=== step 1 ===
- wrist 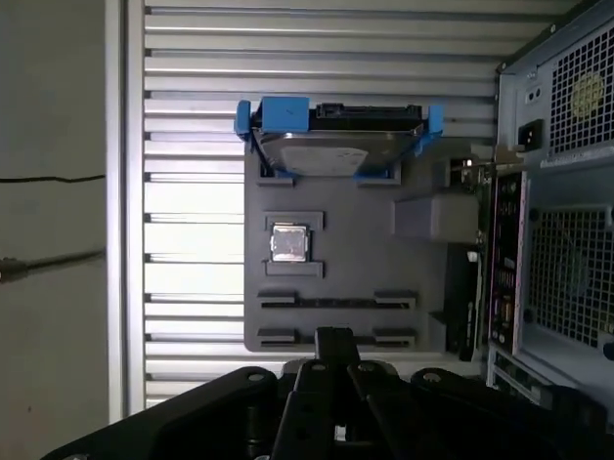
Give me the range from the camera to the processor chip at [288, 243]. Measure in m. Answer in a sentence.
Measured from the camera, the processor chip at [288, 243] is 0.358 metres away.
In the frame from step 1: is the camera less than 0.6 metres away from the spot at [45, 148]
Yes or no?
No.
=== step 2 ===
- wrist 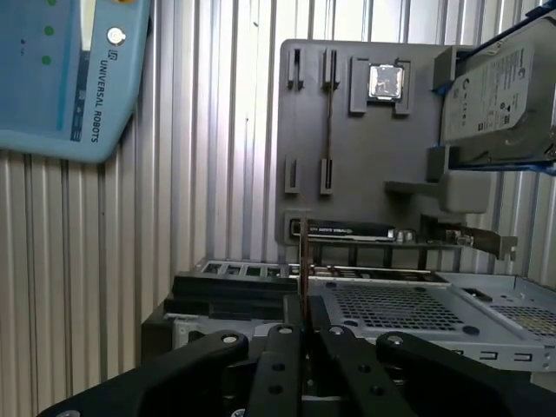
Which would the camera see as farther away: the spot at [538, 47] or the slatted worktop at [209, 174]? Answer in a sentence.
From the camera's viewpoint, the farther of the spot at [538, 47] and the slatted worktop at [209, 174] is the slatted worktop at [209, 174].
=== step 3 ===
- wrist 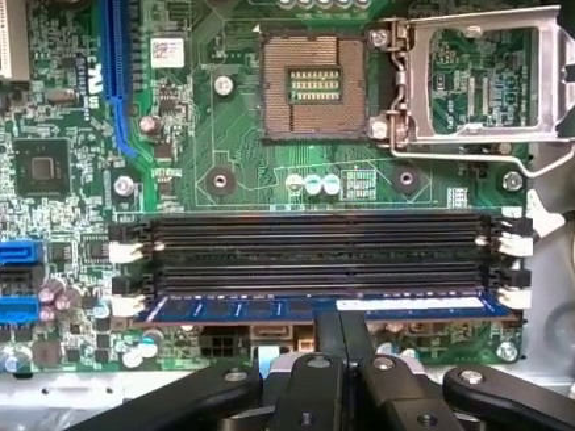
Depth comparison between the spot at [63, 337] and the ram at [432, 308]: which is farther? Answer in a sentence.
Of the spot at [63, 337] and the ram at [432, 308], the more remote from the camera is the spot at [63, 337].
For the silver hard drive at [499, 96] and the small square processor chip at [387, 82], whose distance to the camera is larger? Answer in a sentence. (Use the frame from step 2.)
From the camera's viewpoint, the farther of the silver hard drive at [499, 96] and the small square processor chip at [387, 82] is the small square processor chip.
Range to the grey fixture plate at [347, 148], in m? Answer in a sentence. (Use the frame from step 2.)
The distance between the lens and the grey fixture plate at [347, 148] is 0.362 metres.
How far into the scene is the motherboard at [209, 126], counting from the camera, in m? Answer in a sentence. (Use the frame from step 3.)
Relative to the camera, the motherboard at [209, 126] sits at a depth of 0.205 metres.
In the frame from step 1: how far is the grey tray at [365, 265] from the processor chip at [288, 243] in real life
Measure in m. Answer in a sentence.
The distance of the processor chip at [288, 243] from the grey tray at [365, 265] is about 0.076 metres.
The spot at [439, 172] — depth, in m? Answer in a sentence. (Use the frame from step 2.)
From where the picture was taken, the spot at [439, 172] is about 0.339 metres away.
